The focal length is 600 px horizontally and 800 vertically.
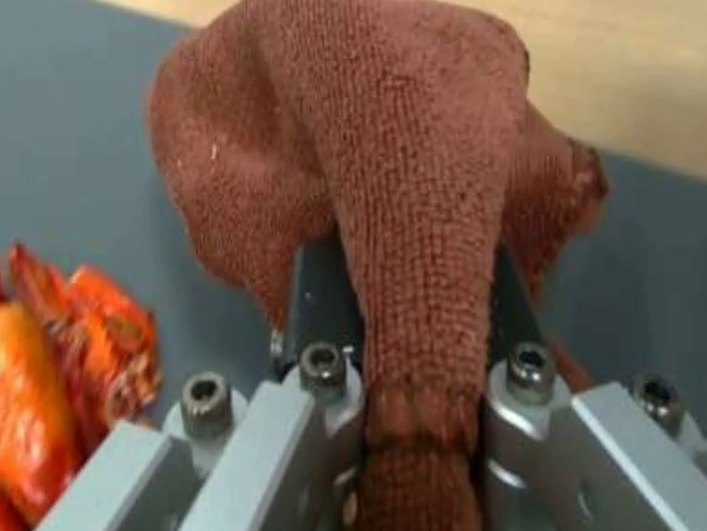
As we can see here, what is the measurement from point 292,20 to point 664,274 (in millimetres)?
160

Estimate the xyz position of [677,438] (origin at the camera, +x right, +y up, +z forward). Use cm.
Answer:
(4.5, -1.8, 8.5)

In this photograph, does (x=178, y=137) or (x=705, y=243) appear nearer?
(x=178, y=137)

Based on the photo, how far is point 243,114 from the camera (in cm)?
14.9

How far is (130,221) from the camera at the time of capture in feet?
0.777

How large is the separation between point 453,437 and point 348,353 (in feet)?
0.065

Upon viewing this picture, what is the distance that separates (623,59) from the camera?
0.318m

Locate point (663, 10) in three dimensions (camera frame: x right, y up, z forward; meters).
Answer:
(0.189, 0.117, 0.355)

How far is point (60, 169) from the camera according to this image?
258 millimetres

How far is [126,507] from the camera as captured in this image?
0.071m

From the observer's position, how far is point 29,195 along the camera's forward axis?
0.809ft

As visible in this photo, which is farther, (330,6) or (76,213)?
(76,213)

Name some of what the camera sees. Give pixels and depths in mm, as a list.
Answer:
- rust-red towel (365, 121): 113 mm

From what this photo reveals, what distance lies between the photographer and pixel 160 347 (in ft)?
0.651

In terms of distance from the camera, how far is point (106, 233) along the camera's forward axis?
23.3 centimetres

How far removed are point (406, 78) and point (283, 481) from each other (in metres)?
0.066

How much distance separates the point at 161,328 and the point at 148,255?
0.103 feet
